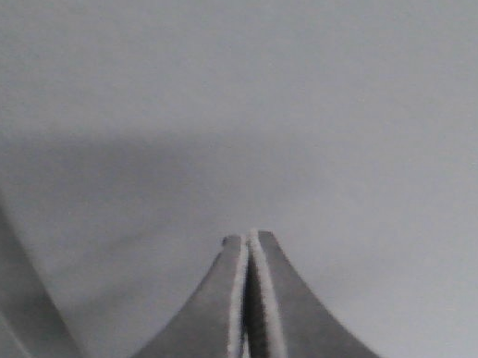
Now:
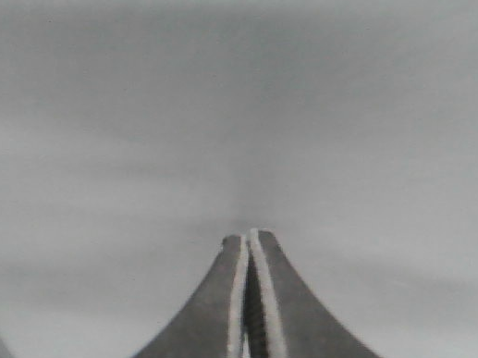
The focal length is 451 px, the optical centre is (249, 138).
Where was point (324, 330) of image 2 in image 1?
on the gripper
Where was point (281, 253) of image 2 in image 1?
on the gripper
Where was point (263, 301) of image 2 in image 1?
on the gripper
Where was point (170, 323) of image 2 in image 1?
on the gripper
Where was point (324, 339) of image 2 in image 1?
on the gripper
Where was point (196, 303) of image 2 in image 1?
on the gripper
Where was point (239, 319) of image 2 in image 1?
on the gripper
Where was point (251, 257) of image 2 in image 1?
on the gripper
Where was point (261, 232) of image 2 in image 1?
on the gripper
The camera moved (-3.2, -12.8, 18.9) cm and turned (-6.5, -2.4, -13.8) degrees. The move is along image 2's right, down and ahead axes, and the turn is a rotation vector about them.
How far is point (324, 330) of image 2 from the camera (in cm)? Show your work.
Same point in image 1: it moves with the camera, so can't triangulate
Estimated depth ≈ 7.2 cm
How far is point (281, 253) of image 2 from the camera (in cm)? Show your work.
Same point in image 1: it moves with the camera, so can't triangulate
Estimated depth ≈ 10.1 cm
